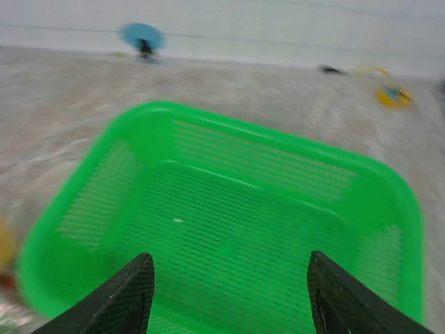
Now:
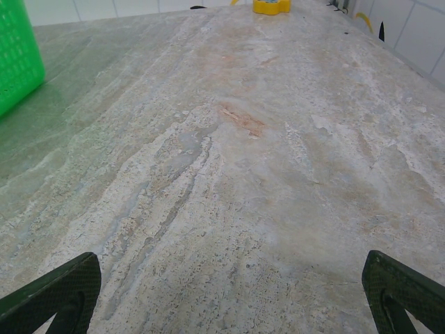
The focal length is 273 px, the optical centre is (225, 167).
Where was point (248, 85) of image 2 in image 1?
hidden
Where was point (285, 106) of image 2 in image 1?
hidden
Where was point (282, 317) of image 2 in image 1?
out of view
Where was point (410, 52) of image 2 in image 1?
out of view
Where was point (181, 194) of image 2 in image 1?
hidden
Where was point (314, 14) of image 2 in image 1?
[426, 117]
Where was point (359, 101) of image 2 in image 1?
[427, 236]
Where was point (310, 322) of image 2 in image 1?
out of view
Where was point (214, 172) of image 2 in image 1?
hidden
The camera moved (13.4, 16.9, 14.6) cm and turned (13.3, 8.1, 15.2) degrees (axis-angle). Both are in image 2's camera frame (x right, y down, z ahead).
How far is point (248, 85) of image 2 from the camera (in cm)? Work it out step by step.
Match in image 1: hidden, so can't triangulate
Depth by eye ≈ 25.7 cm
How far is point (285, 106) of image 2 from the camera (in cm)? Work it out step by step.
Match in image 1: hidden, so can't triangulate
Depth by eye ≈ 23.2 cm
